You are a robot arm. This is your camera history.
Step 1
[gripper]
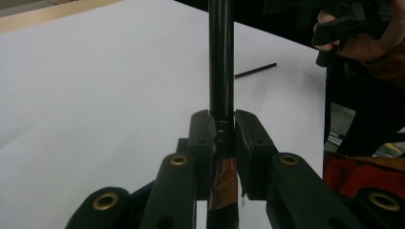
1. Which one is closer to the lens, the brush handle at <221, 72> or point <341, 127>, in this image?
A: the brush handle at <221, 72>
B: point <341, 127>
A
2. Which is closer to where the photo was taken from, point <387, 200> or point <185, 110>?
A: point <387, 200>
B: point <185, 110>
A
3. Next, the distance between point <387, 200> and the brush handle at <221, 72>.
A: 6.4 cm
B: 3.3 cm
A
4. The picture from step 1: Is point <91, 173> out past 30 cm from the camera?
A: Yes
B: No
B
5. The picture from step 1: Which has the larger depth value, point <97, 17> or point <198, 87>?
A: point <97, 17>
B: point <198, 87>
A
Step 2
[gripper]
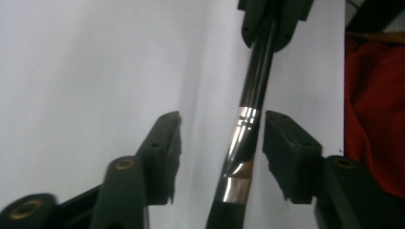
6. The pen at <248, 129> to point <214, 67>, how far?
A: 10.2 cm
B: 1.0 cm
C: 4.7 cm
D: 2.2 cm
A
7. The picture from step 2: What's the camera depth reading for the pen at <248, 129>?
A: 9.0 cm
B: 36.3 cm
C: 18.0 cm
A
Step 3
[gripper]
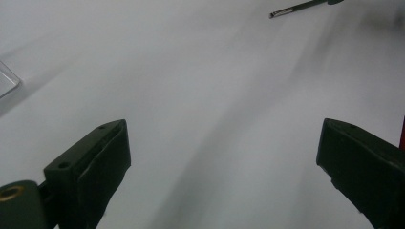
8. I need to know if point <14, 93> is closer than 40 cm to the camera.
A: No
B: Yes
B
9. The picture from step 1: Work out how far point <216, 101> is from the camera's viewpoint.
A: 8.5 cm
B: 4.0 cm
A
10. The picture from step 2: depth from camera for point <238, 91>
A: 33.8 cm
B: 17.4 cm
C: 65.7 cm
B
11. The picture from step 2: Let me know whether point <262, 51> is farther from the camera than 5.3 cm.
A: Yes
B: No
A
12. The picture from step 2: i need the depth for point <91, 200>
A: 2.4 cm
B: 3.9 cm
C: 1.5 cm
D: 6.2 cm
D
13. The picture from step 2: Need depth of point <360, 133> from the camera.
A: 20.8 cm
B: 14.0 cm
A
